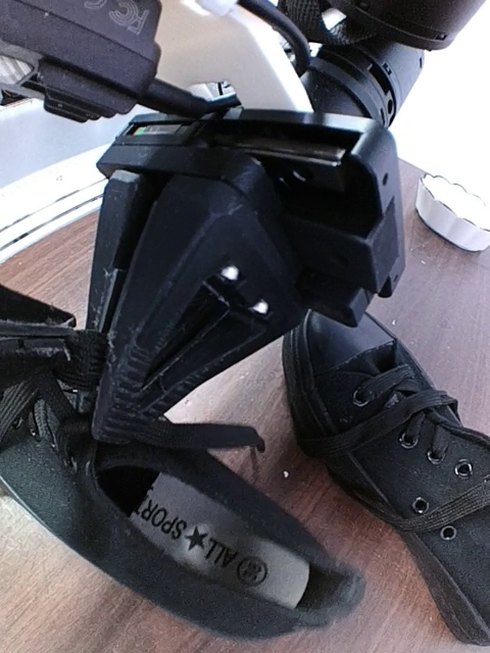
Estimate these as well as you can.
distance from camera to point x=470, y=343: 0.272 meters
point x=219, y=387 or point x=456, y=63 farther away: point x=456, y=63
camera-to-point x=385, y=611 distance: 0.131 meters
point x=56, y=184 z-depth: 0.324 meters
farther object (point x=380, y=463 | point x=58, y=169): point x=58, y=169
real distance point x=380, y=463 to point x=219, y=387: 0.102 meters
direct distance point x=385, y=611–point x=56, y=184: 0.466 meters
